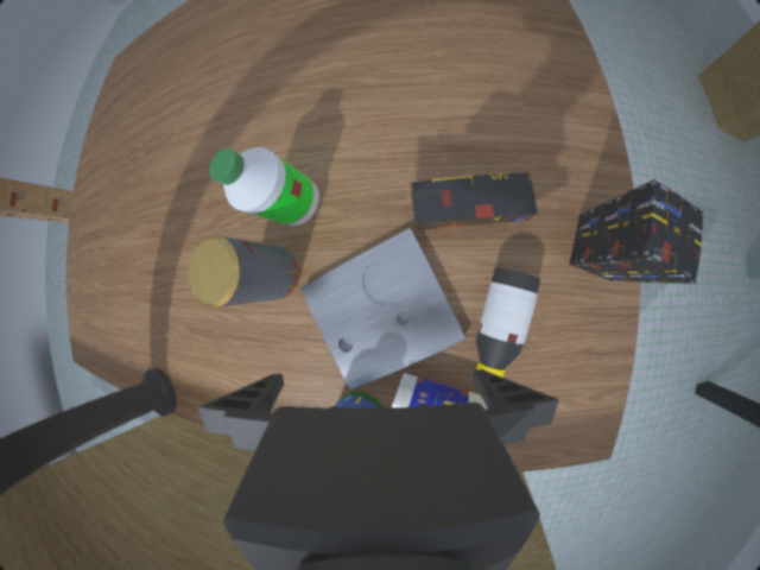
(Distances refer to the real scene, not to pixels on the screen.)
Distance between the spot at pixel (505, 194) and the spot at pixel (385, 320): 0.177 m
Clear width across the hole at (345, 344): 0.017 m
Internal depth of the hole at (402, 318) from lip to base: 0.006 m
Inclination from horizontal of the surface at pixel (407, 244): 0°
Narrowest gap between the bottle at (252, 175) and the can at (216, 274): 0.027 m
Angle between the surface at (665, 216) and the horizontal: 0°
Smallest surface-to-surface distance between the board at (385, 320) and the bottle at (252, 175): 0.071 m
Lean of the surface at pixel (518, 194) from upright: 90°
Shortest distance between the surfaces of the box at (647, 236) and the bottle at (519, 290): 0.049 m
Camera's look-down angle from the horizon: 78°
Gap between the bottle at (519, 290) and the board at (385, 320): 0.010 m
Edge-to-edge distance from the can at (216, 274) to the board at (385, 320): 0.011 m
